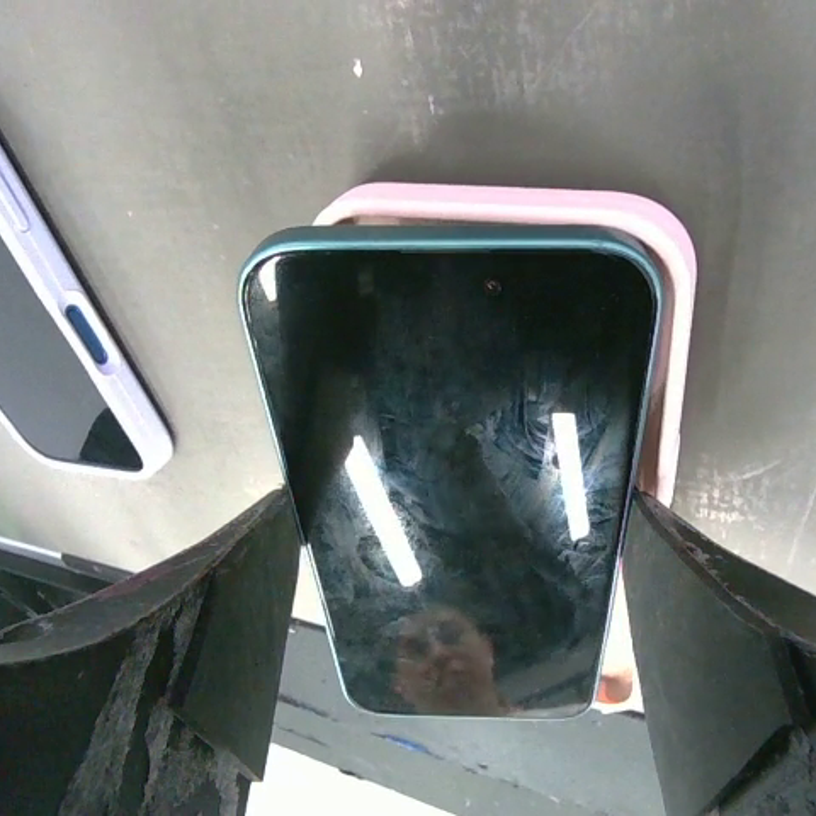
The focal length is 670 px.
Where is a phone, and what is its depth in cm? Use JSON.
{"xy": [454, 373], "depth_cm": 12.1}
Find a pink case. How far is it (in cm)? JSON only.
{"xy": [628, 213], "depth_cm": 10.9}
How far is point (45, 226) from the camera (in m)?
0.180
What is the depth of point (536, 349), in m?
0.116
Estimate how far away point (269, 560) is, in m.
0.121
